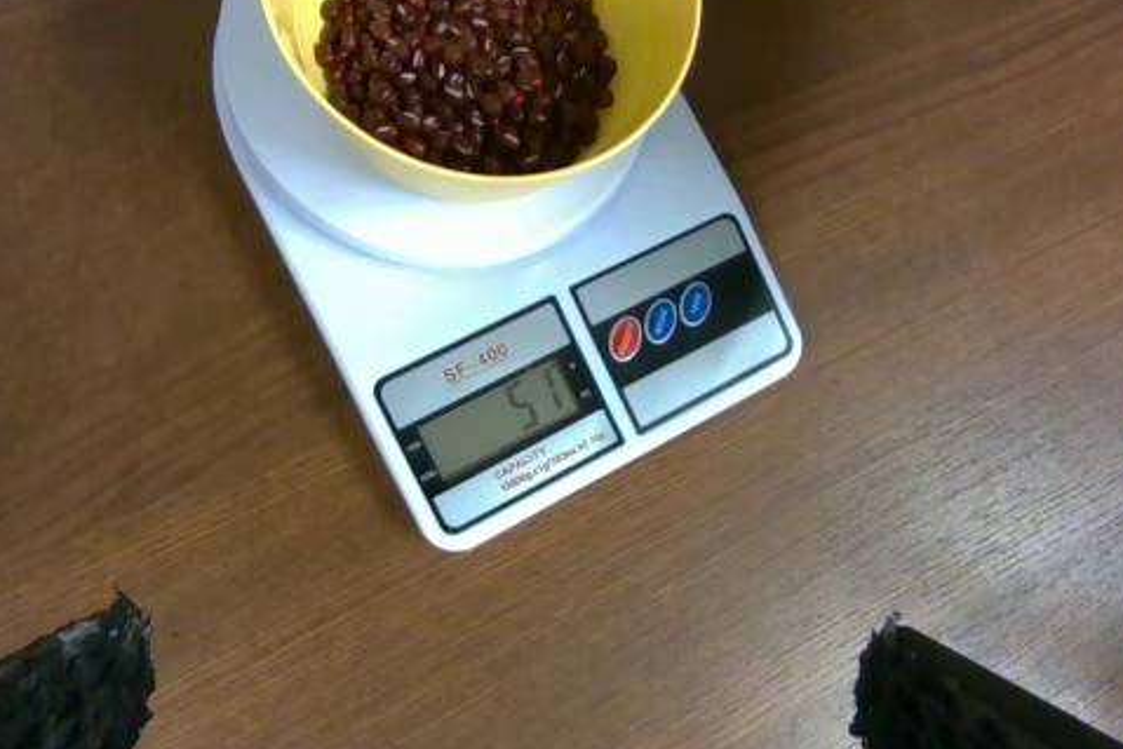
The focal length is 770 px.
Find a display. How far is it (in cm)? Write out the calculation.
Location: (525, 405)
Opposite edges: (429, 454), (566, 386)
Size in the image = √((566 - 429)² + (454 - 386)²) = 153 px
Actual size ≈ 5.1 cm
Distance from the camera = focal length × actual size / size in the image = 770 × 5.1 / 153 = 25.7 cm
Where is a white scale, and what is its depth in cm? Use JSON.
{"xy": [555, 320], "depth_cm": 25.7}
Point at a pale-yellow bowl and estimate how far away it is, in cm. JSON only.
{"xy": [661, 34], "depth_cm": 22.5}
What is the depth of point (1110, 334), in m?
0.317
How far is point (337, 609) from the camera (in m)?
0.253
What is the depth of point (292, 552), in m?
0.254
